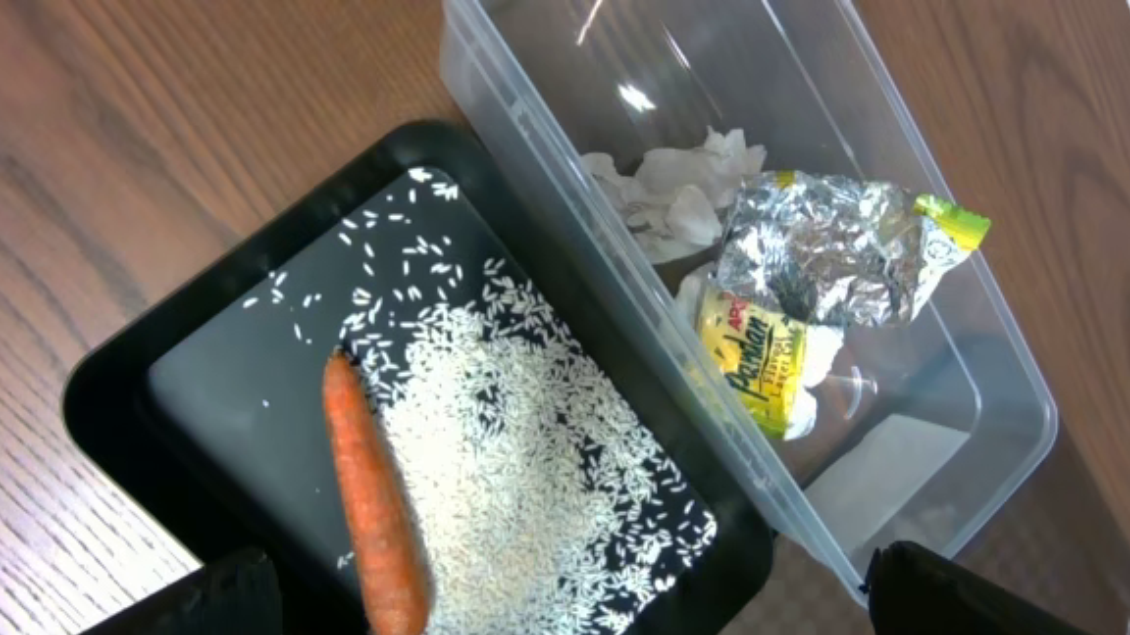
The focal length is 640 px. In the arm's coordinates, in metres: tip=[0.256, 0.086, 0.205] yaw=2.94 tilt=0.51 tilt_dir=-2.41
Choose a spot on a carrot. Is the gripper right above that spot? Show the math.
Carrot: pixel (379, 526)
Going straight down, the gripper lands at: (422, 403)
Gap right in the image ≈ -0.021 m
Gap up in the image ≈ -0.049 m
Image right, in the arm's axes = (cos(yaw), sin(yaw)) = (cos(2.94), sin(2.94)) = (-0.980, 0.200)
Image up, in the arm's axes = (-sin(yaw), cos(yaw)) = (-0.200, -0.980)
Move = gap right × image right + gap up × image up = -0.021 × (-0.980, 0.200) + (-0.049) × (-0.200, -0.980) = (0.030, 0.044) m
Target = tip + move = (0.256, 0.086) + (0.030, 0.044) = (0.286, 0.130) m
Distance to move = √(0.030² + 0.044²) = 0.053 m
Lined up (within 0.02 m)? 0.053 ≥ 0.02, so no
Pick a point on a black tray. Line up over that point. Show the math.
Black tray: pixel (183, 487)
Going straight down, the gripper lands at: (422, 403)
Gap right in the image ≈ -0.100 m
Gap up in the image ≈ -0.032 m
Image right, in the arm's axes = (cos(yaw), sin(yaw)) = (cos(2.94), sin(2.94)) = (-0.980, 0.200)
Image up, in the arm's axes = (-sin(yaw), cos(yaw)) = (-0.200, -0.980)
Move = gap right × image right + gap up × image up = -0.100 × (-0.980, 0.200) + (-0.032) × (-0.200, -0.980) = (0.104, 0.011) m
Target = tip + move = (0.256, 0.086) + (0.104, 0.011) = (0.360, 0.097) m
Distance to move = √(0.104² + 0.011²) = 0.105 m
Lined up before the move (within 0.02 m)? 0.105 ≥ 0.02, so no
